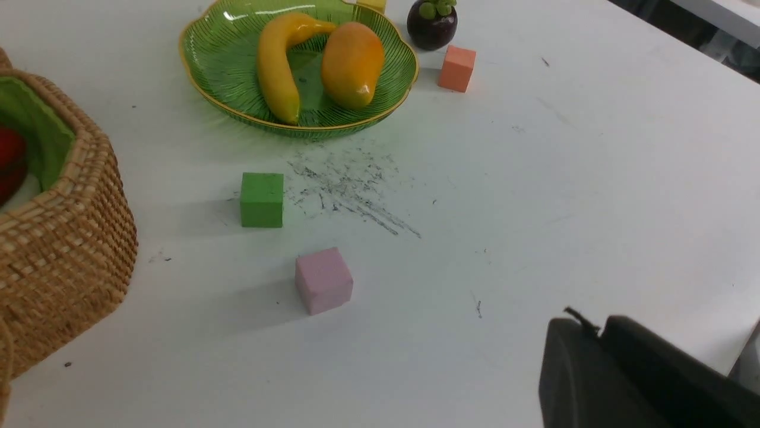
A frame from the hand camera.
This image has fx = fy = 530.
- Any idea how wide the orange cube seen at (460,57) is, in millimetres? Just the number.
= 34
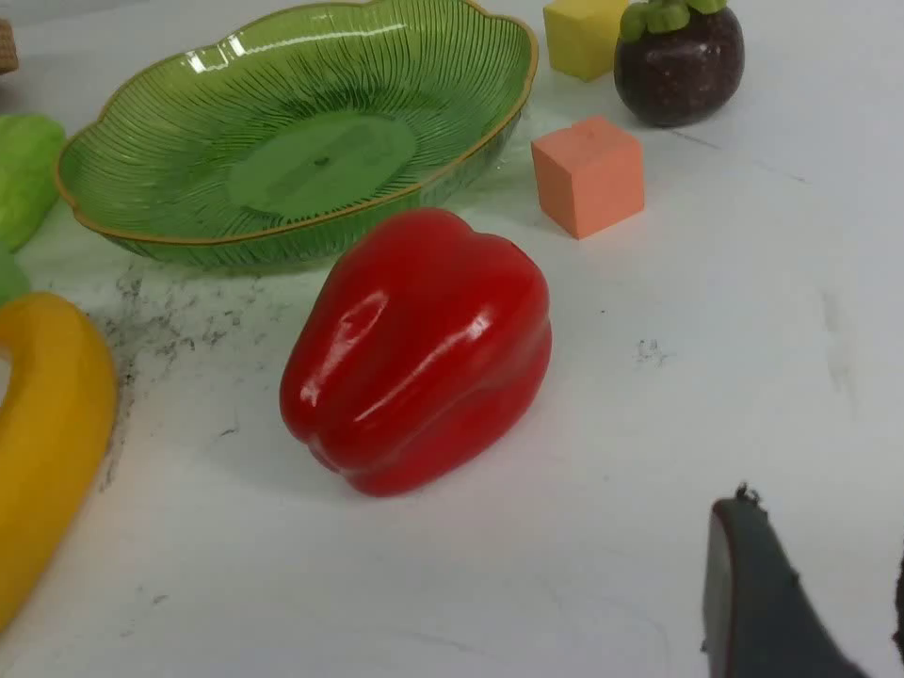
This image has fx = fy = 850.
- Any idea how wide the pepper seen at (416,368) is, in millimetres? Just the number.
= 77
